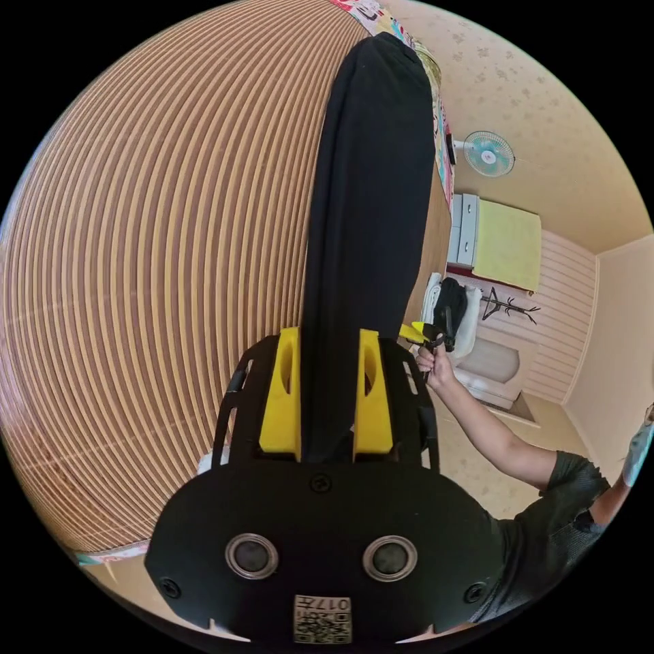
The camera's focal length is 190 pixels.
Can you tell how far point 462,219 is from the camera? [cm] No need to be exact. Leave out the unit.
182

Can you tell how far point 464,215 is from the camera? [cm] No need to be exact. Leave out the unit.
179

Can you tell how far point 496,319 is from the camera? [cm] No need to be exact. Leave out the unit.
217

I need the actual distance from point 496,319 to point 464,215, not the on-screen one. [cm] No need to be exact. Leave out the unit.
152

